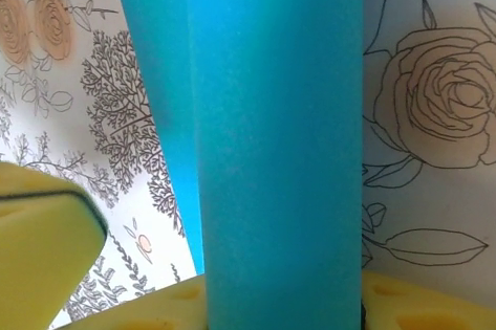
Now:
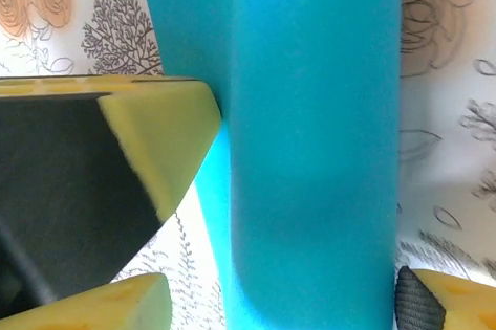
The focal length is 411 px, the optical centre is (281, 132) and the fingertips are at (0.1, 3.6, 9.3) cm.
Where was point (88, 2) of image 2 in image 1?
[88, 37]
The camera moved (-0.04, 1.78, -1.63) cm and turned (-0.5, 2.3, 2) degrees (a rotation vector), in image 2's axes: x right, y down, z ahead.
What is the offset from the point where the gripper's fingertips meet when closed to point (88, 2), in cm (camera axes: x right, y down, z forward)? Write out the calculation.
Match in image 1: (88, 37)
Lens distortion: small
Corrected for the turn = (88, 37) rotated by (0.5, -2.3, -2) degrees = (64, 38)
Parallax in y = 38 − 2 = 36 px
Pixels from centre = 38 − 132 = -94 px
Depth = (focal length × move down − pixels from centre × move ahead) ÷ parallax = (411 × 1.78 − (-94) × (-1.63)) ÷ 36 = (731.58 − 153.22) ÷ 36 = 578.36 ÷ 36 = 16.1 cm
Right of the camera = (x − centre x) × depth ÷ focal length = (88 − 281) × 16.1 ÷ 411 = -7.6 cm
Down from the camera = (y − centre y) × depth ÷ focal length = (2 − 132) × 16.1 ÷ 411 = -5.1 cm
From the fingertips = (right, down, depth) − fingertips = (-7.6, -5.1, 16.1) − (0.1, 3.6, 9.3) = (-7.7, -8.7, 6.8) cm
Is that point where the fingertips would close? no
